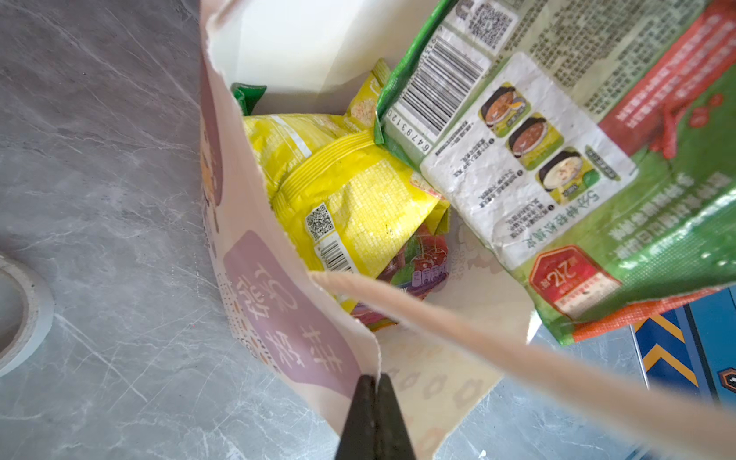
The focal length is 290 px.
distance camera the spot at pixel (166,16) About 33.9cm.
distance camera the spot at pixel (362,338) About 9.5cm.
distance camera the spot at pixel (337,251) About 15.9cm.
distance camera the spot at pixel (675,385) About 63.5cm.
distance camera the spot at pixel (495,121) About 12.7cm.
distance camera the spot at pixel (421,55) About 14.4cm.
